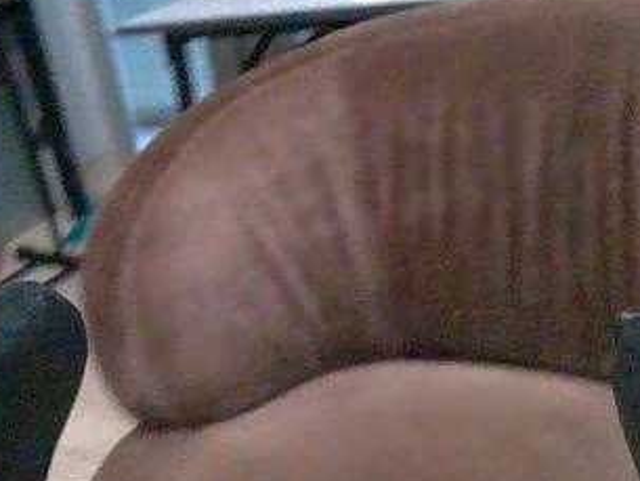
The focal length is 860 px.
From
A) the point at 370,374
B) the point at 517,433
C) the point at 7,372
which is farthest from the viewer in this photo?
the point at 370,374

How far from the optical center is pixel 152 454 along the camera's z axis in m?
0.861

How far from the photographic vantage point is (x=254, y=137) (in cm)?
91.1

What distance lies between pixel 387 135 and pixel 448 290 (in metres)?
0.177

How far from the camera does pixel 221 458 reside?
32.21 inches

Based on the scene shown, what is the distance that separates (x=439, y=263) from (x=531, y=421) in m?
0.191

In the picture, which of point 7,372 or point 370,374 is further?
point 370,374

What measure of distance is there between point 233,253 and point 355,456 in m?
0.246

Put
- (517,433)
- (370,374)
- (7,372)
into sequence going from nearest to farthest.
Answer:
1. (7,372)
2. (517,433)
3. (370,374)

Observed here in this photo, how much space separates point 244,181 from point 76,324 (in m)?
0.807

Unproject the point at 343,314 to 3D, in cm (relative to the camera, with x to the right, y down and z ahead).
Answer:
(2.5, 8.2, 94.3)

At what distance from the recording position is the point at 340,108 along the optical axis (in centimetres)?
92.7

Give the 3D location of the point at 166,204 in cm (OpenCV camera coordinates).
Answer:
(-15.8, -3.6, 87.0)

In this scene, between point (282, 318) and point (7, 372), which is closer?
point (7, 372)

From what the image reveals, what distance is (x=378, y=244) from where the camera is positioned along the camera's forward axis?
92.3 cm

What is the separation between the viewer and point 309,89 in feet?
3.069

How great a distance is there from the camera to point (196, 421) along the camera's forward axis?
0.891 meters

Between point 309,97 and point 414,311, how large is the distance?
0.260m

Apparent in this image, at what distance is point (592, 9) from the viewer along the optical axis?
870 millimetres

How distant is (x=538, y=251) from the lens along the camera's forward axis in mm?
860

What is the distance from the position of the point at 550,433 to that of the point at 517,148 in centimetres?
28.1

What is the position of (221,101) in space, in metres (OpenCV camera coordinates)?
(-0.110, -0.153, 0.944)

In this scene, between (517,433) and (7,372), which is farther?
(517,433)
